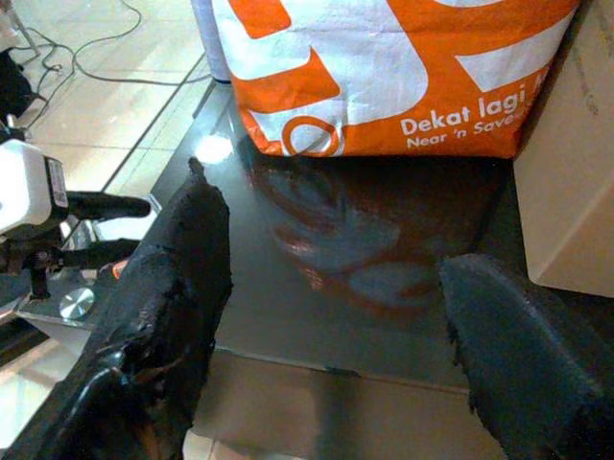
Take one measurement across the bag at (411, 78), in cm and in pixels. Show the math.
True span ≈ 26.7 cm
Endpoints: (232, 78), (543, 78)
Span in the image = 543 − 232 = 311 px
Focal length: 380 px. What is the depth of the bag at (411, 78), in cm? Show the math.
Depth = focal length × true span / span in the image = 380 × 26.7 / 311 = 32.6 cm
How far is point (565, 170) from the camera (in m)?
0.256
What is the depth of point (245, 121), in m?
0.402
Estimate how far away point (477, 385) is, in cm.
8.5
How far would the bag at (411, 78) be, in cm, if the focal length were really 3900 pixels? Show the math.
Depth = focal length × true span / span in the image = 3900 × 26.7 / 311 = 334.8 cm
